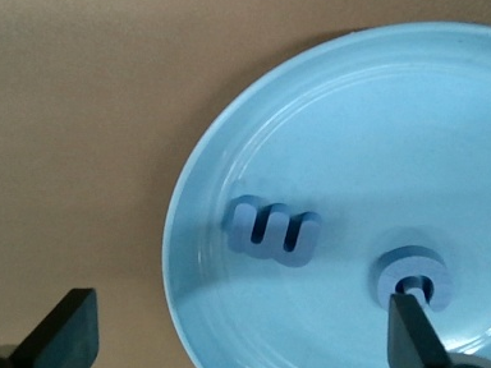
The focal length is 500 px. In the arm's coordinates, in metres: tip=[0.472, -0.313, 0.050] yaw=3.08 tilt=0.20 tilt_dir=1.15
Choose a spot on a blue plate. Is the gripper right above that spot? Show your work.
Blue plate: at (466, 142)
Going straight down, the gripper lands at: (256, 254)
Offset right in the picture ≈ 0.083 m
Offset up in the picture ≈ 0.045 m
Picture right, in the arm's axes = (cos(yaw), sin(yaw)) = (cos(3.08), sin(3.08)) = (-0.998, 0.062)
Picture up, in the arm's axes = (-sin(yaw), cos(yaw)) = (-0.062, -0.998)
Move = offset right × picture right + offset up × picture up = 0.083 × (-0.998, 0.062) + 0.045 × (-0.062, -0.998) = (-0.086, -0.040) m
Goal = tip + move = (0.472, -0.313) + (-0.086, -0.040) = (0.386, -0.353) m
Length of the move = √((-0.086)² + (-0.040)²) = 0.095 m
Lined up (within 0.02 m)? 0.095 ≥ 0.02, so no
